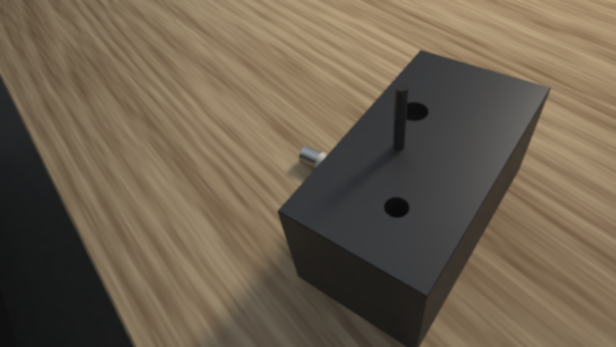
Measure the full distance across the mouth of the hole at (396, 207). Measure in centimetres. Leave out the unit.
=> 1.2
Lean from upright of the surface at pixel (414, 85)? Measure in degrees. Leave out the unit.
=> 90
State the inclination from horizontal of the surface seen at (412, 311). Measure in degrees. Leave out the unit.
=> 90
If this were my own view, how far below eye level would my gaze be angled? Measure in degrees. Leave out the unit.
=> 50
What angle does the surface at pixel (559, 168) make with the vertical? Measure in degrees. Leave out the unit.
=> 90
